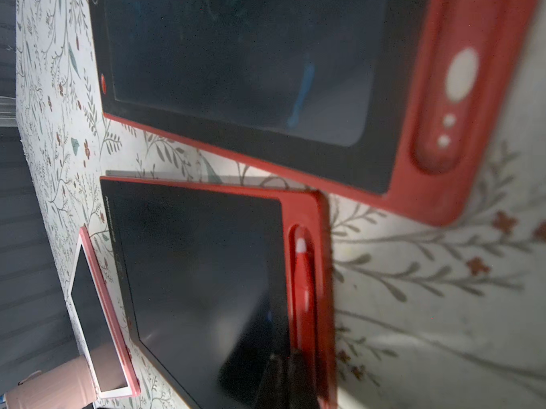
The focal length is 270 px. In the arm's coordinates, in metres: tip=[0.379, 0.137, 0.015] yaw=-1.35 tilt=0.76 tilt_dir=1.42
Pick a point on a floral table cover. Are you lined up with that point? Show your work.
Floral table cover: pixel (511, 325)
Where the gripper would land if lowered vertically: (291, 365)
Error right in the image ≈ 0.055 m
Error up in the image ≈ 0.037 m
Image right, in the arm's axes = (cos(yaw), sin(yaw)) = (cos(-1.35), sin(-1.35)) = (0.219, -0.976)
Image up, in the arm's axes = (-sin(yaw), cos(yaw)) = (0.976, 0.219)
Move = error right * image right + error up * image up = 0.055 * (0.219, -0.976) + 0.037 * (0.976, 0.219) = (0.048, -0.046) m
New position = tip + move = (0.379, 0.137) + (0.048, -0.046) = (0.427, 0.091) m
Length of the move = sqrt(0.048^2 + (-0.046)^2) = 0.066 m
Lined up (within 0.02 m)? 0.066 >= 0.02, so no
